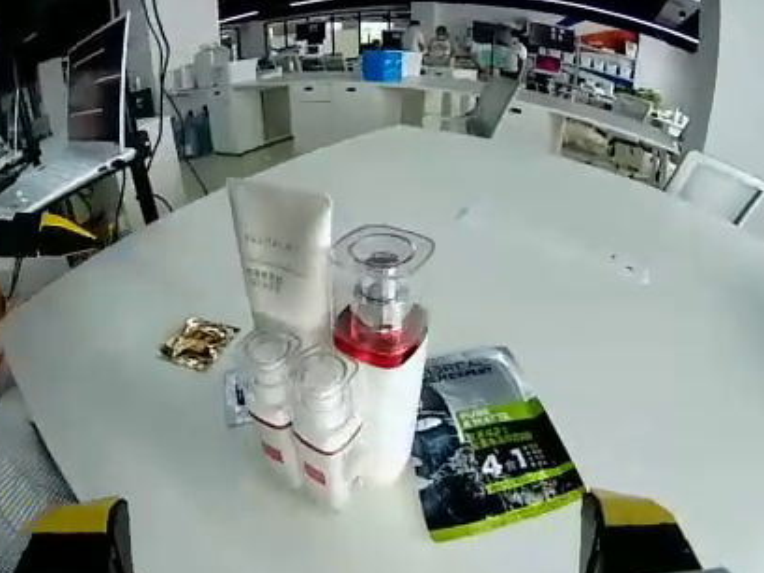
How far from the gold packet @ (x=197, y=346) is the smaller bottle @ (x=329, y=424) in centimeters? Answer in JSON.
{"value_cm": 23.3}
What's the depth to the gold packet in centimeters? Answer in JSON.
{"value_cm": 35.5}
The smaller bottle @ (x=329, y=424): how wide in centimeters? Answer in JSON.
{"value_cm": 3.2}
